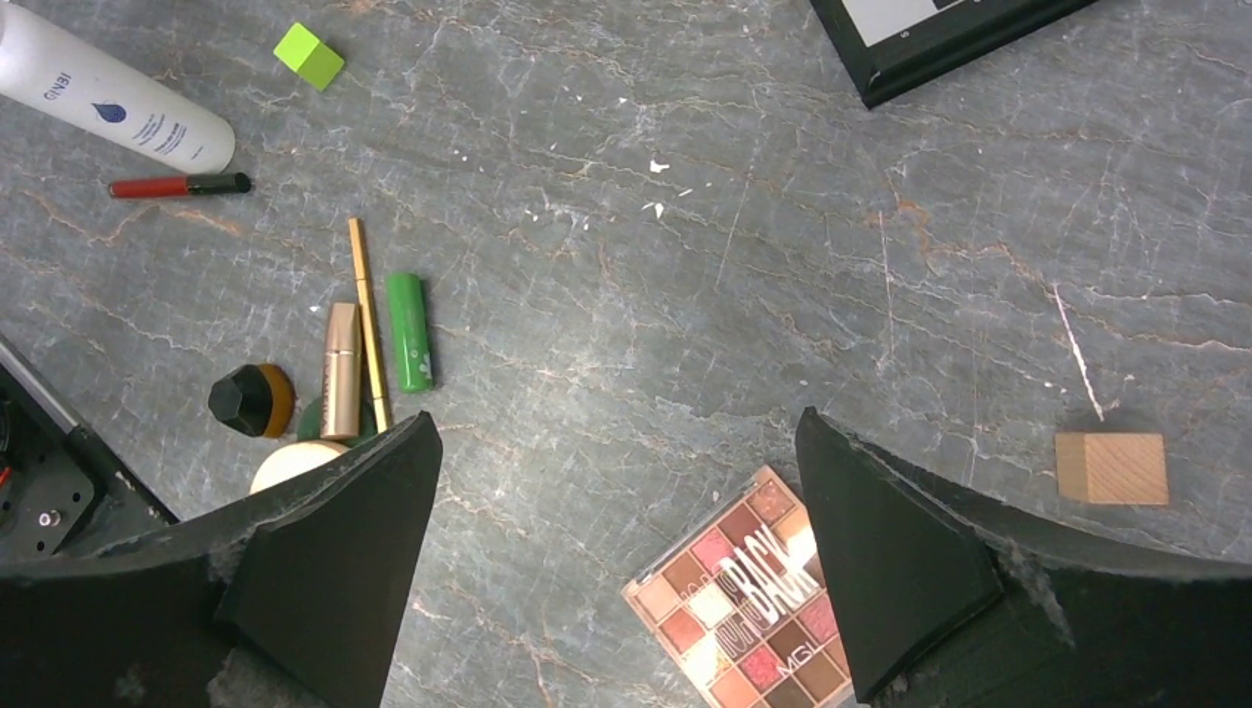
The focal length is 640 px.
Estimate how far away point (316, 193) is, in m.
0.404
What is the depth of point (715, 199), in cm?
34.9
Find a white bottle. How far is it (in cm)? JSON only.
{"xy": [62, 77], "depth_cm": 32.0}
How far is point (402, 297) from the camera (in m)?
0.365
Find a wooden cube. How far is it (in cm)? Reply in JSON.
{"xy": [1111, 463], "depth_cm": 27.1}
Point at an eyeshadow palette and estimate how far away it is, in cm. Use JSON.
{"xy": [728, 601], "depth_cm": 31.9}
